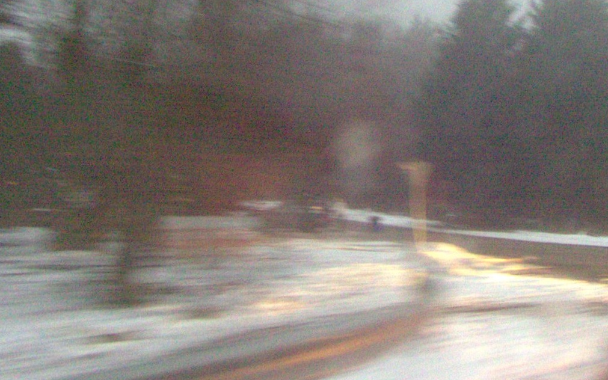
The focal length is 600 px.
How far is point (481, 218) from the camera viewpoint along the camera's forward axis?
129 feet

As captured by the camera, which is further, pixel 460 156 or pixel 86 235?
pixel 460 156

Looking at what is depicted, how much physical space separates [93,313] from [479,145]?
102ft

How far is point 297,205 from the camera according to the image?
1159 centimetres

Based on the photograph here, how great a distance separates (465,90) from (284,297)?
32.4 m

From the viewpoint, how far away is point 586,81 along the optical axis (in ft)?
117

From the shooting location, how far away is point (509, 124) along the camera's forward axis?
3615 cm

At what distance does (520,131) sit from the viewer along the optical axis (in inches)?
1395

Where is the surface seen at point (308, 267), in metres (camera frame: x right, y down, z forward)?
(0.12, 1.51, 12.11)

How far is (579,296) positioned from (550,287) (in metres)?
0.95

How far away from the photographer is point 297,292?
9359 millimetres

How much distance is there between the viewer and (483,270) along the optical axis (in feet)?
38.8

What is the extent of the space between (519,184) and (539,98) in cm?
558

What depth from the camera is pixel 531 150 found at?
3659 centimetres

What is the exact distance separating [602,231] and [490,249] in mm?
14528

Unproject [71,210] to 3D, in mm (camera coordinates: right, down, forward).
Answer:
(-2895, 262, 8048)

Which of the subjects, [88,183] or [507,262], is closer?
[88,183]

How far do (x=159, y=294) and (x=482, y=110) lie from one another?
114 ft

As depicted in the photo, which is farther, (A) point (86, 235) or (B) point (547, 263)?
(B) point (547, 263)

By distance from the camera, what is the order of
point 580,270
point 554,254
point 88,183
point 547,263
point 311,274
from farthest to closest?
1. point 554,254
2. point 547,263
3. point 580,270
4. point 311,274
5. point 88,183

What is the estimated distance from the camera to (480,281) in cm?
1051

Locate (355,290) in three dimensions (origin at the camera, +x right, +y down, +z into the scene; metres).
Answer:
(0.86, 1.58, 9.72)

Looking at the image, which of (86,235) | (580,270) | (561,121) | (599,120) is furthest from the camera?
(599,120)
